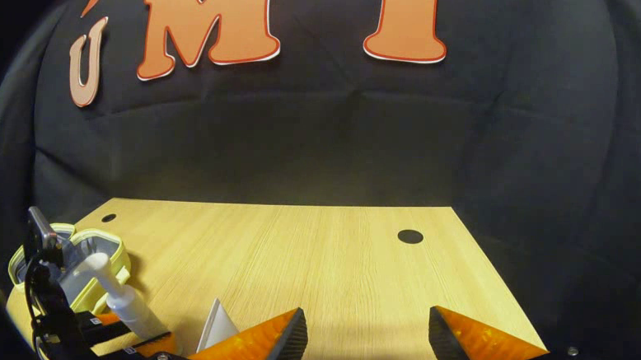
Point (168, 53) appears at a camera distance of 44.1 cm.
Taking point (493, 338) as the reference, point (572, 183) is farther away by 28.7 cm.
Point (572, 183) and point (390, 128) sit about 43.1 cm from each other.
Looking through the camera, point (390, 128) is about 52.2 cm away.
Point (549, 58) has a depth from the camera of 34.5 cm.
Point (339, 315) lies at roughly 32.9 cm from the camera.
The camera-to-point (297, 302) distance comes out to 36.1 cm.
